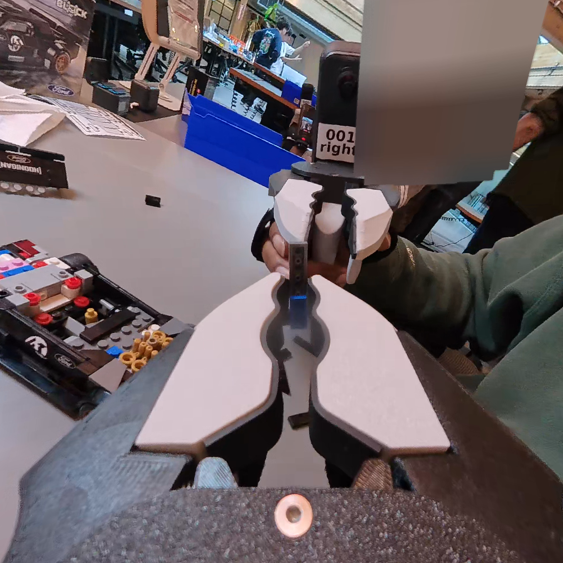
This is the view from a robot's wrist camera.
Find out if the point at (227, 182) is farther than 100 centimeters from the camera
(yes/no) no
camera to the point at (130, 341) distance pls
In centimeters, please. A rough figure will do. Somewhere near 18 centimeters.
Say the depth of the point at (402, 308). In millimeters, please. About 366 millimeters from the camera.
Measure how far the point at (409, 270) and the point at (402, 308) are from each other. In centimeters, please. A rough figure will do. Somewhere around 5 centimeters.
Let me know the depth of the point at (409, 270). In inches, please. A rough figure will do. The camera is 14 inches from the point at (409, 270).
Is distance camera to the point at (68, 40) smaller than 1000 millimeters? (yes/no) yes
